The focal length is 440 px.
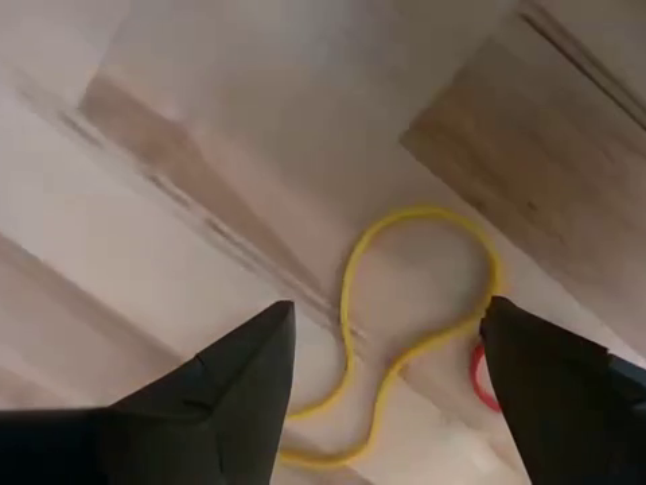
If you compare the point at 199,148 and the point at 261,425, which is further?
the point at 199,148

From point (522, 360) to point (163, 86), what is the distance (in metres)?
0.099

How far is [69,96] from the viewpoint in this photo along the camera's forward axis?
0.358ft

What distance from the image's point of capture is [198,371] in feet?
0.232

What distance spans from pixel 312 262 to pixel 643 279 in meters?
0.085

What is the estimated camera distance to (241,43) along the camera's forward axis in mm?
99

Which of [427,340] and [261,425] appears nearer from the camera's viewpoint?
[261,425]

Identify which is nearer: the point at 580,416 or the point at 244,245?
the point at 580,416

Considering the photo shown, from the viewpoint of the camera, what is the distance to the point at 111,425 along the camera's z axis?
39 mm

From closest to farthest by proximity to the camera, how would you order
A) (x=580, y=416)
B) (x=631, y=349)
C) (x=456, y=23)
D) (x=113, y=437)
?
(x=113, y=437) → (x=580, y=416) → (x=456, y=23) → (x=631, y=349)

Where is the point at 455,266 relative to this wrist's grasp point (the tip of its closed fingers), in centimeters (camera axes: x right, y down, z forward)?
(1.6, -1.3, 0.3)

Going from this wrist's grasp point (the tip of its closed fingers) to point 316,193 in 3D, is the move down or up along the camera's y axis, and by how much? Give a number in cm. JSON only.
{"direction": "up", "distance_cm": 3.1}

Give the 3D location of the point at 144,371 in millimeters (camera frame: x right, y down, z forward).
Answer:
(-55, 40, 139)

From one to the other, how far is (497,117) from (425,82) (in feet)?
0.059

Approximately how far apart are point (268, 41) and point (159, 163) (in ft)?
0.134

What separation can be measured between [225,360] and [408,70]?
0.232 feet

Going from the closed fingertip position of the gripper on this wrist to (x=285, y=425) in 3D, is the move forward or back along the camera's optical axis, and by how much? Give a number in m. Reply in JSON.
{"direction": "forward", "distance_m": 0.032}

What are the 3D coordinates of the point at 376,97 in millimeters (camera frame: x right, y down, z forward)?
(12, -33, 98)

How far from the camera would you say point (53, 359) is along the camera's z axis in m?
0.143

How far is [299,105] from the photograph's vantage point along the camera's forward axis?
10.2 cm

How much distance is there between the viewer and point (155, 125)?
0.357 ft

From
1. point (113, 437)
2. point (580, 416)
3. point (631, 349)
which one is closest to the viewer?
point (113, 437)

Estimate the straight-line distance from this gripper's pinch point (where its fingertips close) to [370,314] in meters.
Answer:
0.013

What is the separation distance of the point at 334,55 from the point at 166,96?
4.1 cm

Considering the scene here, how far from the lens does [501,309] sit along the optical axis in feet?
0.317

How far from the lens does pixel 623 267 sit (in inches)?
4.11

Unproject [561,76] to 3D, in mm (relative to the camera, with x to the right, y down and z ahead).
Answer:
(52, -36, 91)
